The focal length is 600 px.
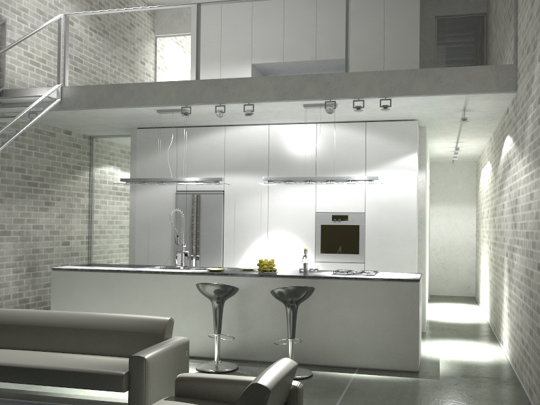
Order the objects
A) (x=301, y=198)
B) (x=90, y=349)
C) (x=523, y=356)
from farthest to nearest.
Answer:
(x=301, y=198)
(x=523, y=356)
(x=90, y=349)

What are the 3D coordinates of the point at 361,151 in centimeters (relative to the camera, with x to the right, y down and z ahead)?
(127, -72, 840)

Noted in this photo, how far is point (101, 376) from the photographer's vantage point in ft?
14.9

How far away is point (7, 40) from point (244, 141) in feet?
11.4

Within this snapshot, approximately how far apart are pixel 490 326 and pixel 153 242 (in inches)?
210

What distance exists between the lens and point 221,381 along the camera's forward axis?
3.84 metres

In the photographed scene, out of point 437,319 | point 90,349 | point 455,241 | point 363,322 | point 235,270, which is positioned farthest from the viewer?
point 455,241

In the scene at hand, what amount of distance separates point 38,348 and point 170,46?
841 centimetres

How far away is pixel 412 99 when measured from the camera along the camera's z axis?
22.9 ft

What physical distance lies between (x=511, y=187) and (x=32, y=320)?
525 cm

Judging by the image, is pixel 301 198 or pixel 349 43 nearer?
pixel 301 198

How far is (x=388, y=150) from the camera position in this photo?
8.29 m

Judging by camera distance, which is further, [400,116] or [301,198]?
[301,198]

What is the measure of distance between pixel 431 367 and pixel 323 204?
2872 mm

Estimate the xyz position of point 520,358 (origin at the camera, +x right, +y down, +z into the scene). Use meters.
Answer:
(2.52, 1.57, 5.97)

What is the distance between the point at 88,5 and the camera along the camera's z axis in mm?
10247

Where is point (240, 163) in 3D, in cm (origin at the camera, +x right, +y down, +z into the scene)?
(-43, -57, 887)

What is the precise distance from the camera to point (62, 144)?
9.54 m

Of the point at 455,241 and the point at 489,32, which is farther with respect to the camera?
the point at 455,241

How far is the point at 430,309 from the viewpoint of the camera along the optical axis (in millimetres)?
11182

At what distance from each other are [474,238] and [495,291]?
4.84 meters

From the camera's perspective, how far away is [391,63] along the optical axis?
10443 millimetres

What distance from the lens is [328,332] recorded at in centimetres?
651
